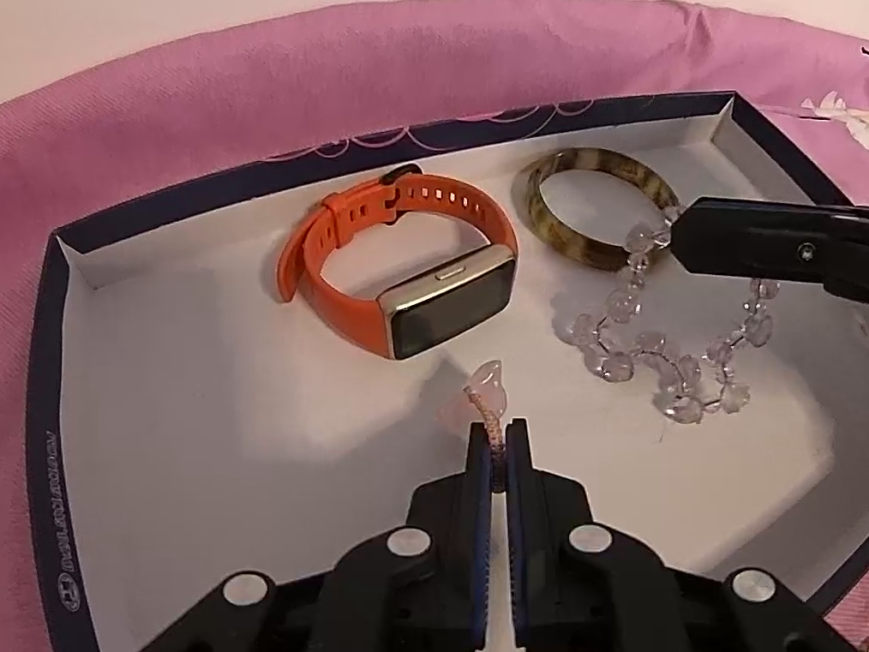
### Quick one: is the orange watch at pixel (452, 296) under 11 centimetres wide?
yes

